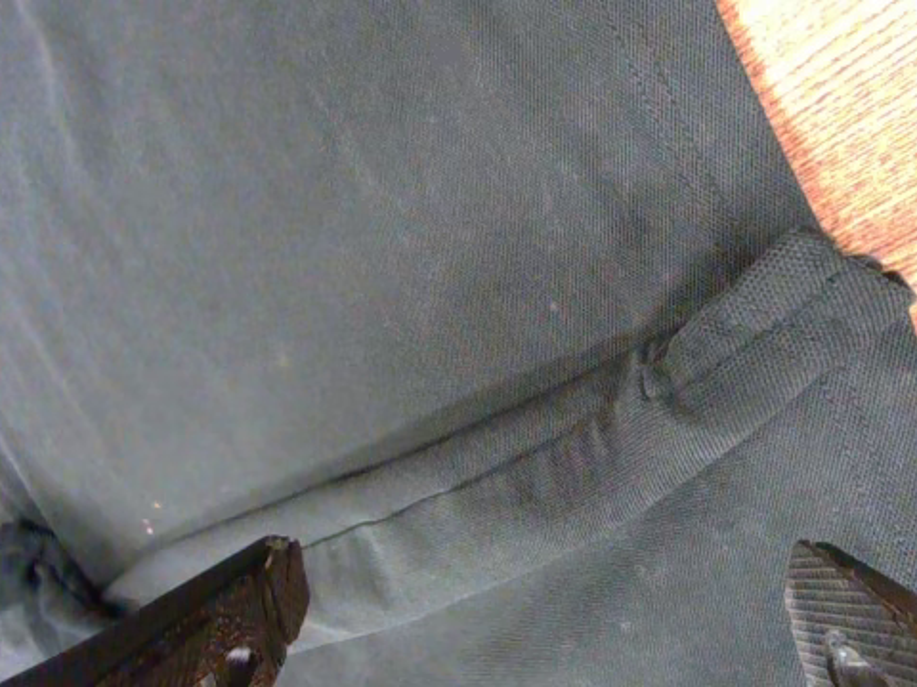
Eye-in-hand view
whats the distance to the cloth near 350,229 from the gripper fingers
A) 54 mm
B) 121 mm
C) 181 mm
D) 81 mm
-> B
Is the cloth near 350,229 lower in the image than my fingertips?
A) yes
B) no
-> B
